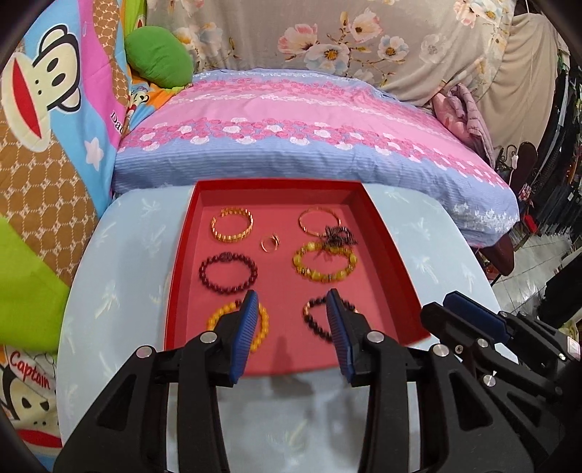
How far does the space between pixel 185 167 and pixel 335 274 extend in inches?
12.74

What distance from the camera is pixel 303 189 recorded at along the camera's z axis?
32.1cm

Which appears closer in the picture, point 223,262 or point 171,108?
point 223,262

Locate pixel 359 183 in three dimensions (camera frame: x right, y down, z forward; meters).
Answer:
(0.104, -0.081, 0.322)

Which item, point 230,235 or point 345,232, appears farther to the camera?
point 345,232

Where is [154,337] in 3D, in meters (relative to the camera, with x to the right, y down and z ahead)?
(-0.147, 0.109, 0.190)

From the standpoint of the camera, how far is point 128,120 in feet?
1.25

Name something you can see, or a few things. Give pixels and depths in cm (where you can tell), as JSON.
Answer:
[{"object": "red tray", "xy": [396, 277], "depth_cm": 23.6}, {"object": "yellow bracelet", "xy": [324, 263]}, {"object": "purple bead string", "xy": [338, 235]}, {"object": "gold ring", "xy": [270, 243]}]

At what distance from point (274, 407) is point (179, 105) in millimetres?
719

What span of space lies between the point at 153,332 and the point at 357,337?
0.22 meters

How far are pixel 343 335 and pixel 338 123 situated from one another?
1.827 ft

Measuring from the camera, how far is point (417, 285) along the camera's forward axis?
268 mm

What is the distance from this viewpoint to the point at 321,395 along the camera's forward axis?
176 mm

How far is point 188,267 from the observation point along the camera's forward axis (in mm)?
237

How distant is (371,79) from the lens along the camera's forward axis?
3.000ft

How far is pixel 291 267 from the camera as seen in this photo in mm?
269

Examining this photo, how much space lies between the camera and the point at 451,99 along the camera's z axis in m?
0.74

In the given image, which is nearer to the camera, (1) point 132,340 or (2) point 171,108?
(1) point 132,340
